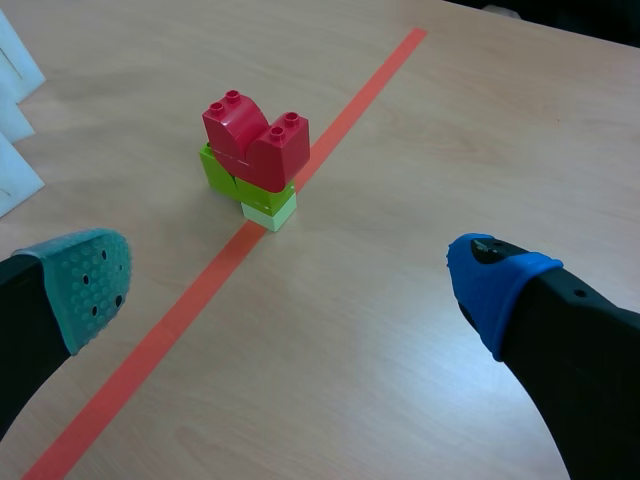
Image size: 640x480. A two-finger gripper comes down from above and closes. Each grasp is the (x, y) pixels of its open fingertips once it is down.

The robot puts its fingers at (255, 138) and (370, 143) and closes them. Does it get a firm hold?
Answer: No

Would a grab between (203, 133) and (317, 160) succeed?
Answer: Yes

